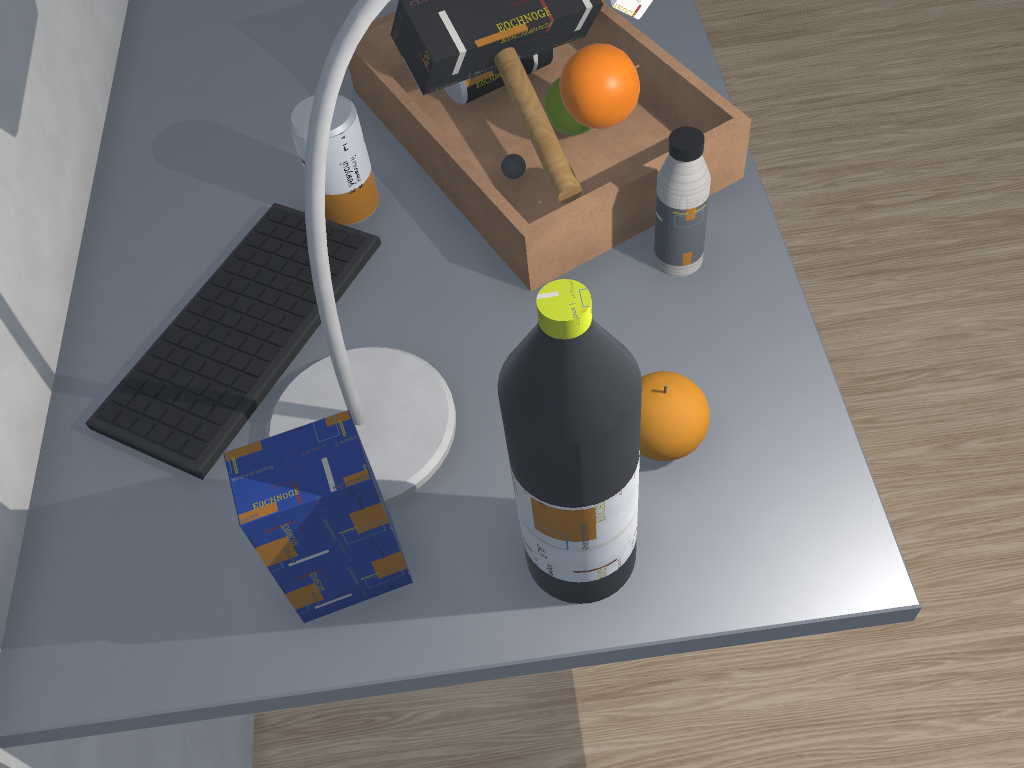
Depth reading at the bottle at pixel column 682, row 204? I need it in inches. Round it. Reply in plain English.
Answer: I'd estimate 35in.
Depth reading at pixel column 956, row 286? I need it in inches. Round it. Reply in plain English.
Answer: I'd estimate 69in.
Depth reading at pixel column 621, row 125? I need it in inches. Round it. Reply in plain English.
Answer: I'd estimate 43in.
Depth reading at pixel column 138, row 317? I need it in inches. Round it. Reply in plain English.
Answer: I'd estimate 39in.
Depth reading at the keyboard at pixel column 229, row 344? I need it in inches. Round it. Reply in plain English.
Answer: I'd estimate 37in.
